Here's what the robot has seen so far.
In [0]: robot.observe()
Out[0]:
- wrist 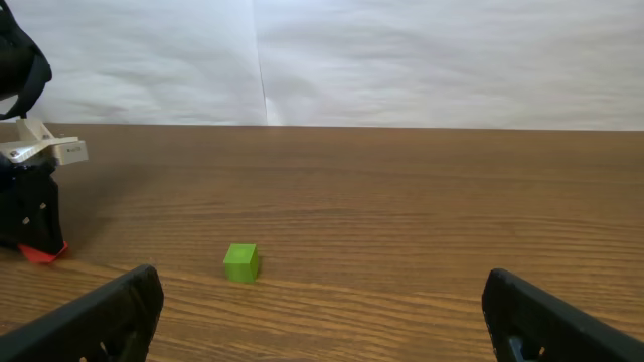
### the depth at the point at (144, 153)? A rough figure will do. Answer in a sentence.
Looking through the camera, the point at (144, 153) is about 596 millimetres away.

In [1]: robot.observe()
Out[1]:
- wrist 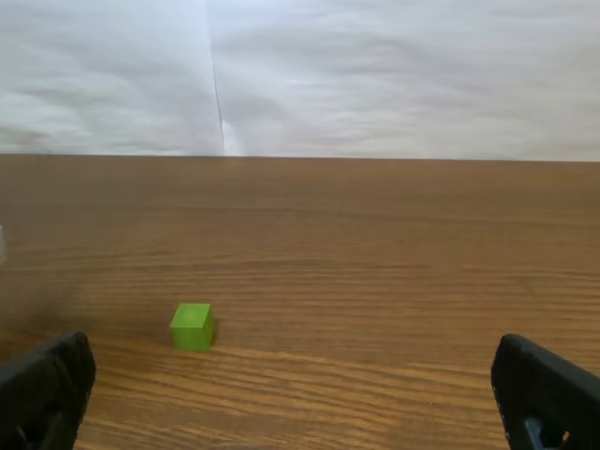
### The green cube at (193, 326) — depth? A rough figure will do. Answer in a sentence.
Relative to the camera, the green cube at (193, 326) sits at a depth of 317 millimetres.

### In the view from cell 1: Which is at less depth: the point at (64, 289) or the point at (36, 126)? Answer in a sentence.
Between the point at (64, 289) and the point at (36, 126), the one that comes first in depth is the point at (64, 289).

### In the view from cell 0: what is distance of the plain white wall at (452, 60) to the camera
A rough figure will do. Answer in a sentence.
The depth at the plain white wall at (452, 60) is 553 millimetres.

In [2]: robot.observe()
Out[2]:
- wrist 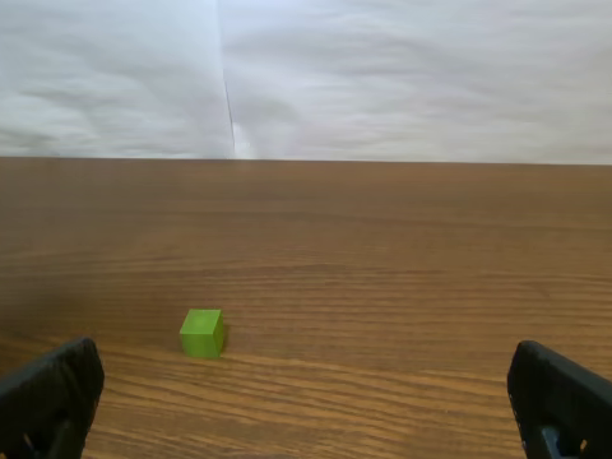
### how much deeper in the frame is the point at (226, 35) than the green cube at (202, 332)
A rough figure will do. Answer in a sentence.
From the camera, the point at (226, 35) is more distant than the green cube at (202, 332) by 255 millimetres.

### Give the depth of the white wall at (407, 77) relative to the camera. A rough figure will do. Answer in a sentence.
The white wall at (407, 77) lies at roughly 568 millimetres from the camera.

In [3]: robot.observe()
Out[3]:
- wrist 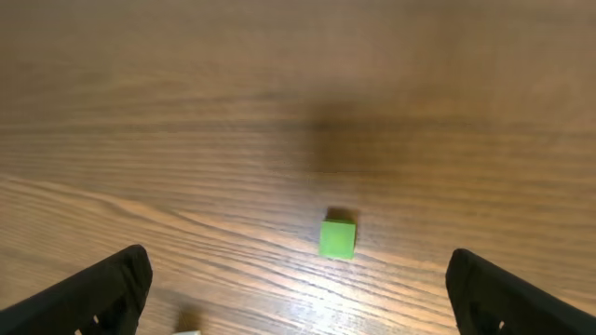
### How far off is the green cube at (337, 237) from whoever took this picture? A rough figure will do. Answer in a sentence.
From the lens, the green cube at (337, 237) is about 241 millimetres away.

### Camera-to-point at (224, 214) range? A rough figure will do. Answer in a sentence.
From the look of it, the point at (224, 214) is 282 millimetres from the camera.

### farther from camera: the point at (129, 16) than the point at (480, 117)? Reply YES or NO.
YES

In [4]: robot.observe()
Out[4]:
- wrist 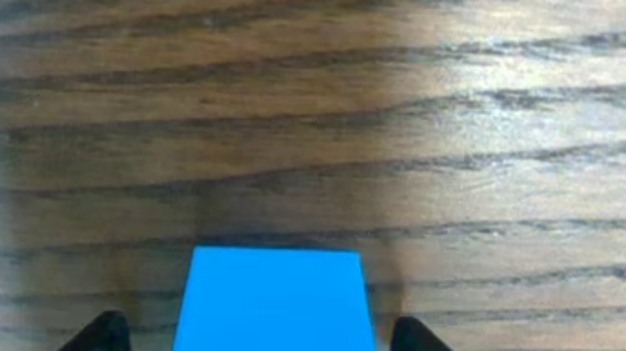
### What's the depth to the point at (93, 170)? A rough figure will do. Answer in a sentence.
The picture puts the point at (93, 170) at a depth of 83 millimetres.

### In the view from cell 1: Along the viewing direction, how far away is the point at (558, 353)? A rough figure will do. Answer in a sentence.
The camera is separated from the point at (558, 353) by 312 millimetres.

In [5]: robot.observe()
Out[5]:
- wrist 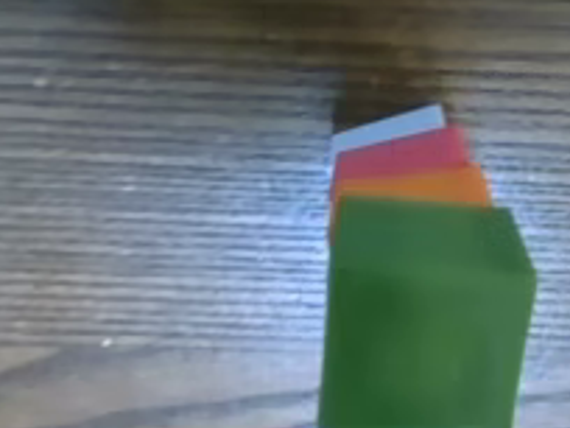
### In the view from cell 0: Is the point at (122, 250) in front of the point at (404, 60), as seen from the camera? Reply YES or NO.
YES

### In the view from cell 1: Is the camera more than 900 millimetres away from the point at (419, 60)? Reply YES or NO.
NO

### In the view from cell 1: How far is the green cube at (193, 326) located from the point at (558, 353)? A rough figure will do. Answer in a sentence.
The real-world distance between the green cube at (193, 326) and the point at (558, 353) is approximately 280 millimetres.

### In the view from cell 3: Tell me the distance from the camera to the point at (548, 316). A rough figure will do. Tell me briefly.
The point at (548, 316) is at a depth of 63 millimetres.

